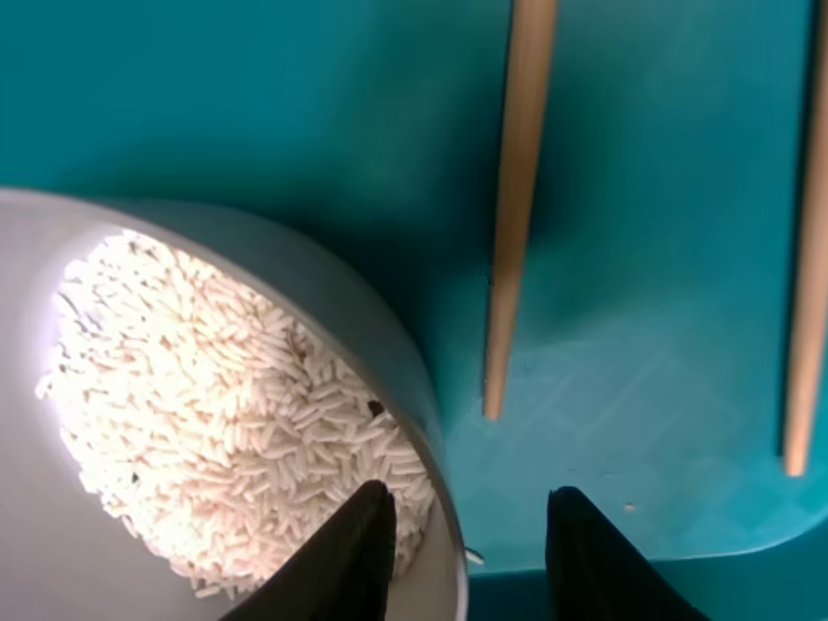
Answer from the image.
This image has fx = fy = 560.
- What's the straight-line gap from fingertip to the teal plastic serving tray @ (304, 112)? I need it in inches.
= 3.1
